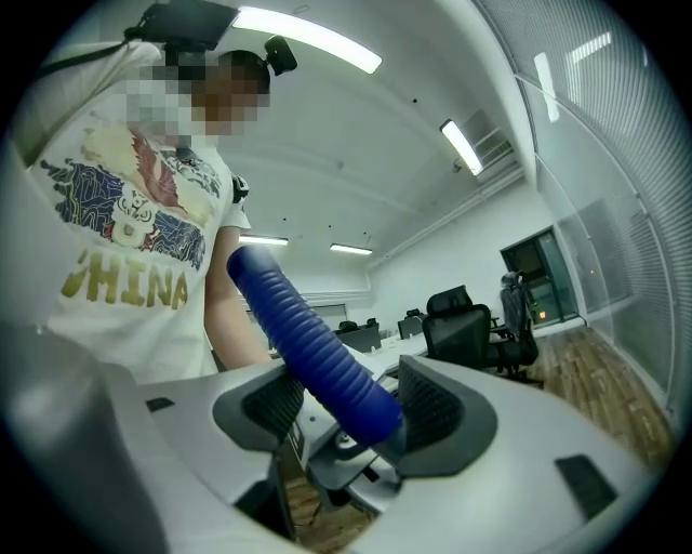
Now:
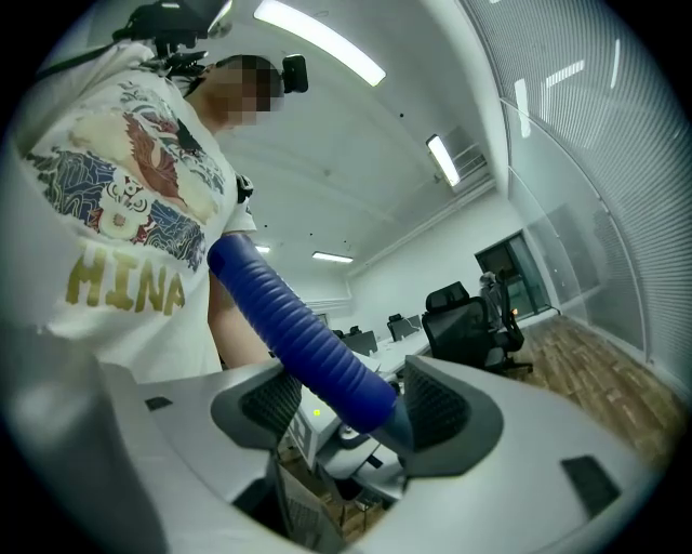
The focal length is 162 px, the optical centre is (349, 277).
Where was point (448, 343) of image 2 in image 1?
[447, 348]
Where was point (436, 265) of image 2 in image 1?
[457, 260]
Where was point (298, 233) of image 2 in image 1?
[317, 225]
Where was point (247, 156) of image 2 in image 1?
[259, 155]
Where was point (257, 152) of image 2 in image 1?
[269, 150]
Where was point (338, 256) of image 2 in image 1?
[357, 248]
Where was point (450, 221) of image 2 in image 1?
[474, 213]
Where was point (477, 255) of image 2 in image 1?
[503, 252]
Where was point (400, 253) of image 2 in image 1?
[421, 246]
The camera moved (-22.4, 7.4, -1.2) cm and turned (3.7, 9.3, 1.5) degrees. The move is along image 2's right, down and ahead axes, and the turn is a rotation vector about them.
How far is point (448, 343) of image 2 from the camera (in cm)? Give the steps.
Same point in image 1: (447, 348)
Lens distortion: too large to triangulate
Depth: about 111.4 cm
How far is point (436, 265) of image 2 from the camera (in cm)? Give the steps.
Same point in image 1: (457, 260)
Lens distortion: too large to triangulate
Depth: about 370.6 cm
